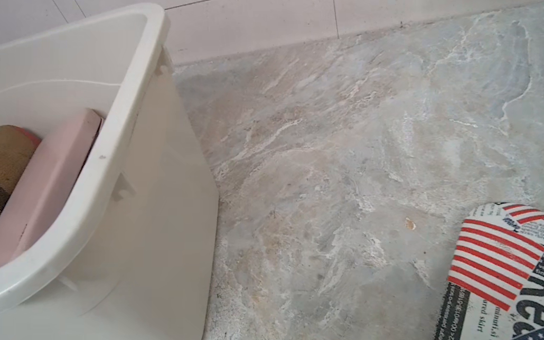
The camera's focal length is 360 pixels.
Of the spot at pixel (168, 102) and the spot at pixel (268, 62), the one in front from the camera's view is the spot at pixel (168, 102).
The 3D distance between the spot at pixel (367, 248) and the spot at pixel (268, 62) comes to 318 millimetres.
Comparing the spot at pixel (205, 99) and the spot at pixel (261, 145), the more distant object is the spot at pixel (205, 99).
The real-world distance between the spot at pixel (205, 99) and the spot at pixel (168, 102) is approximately 242 millimetres.
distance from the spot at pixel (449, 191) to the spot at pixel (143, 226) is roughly 251 millimetres
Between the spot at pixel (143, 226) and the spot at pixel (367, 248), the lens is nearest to the spot at pixel (143, 226).
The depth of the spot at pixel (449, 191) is 307 millimetres.
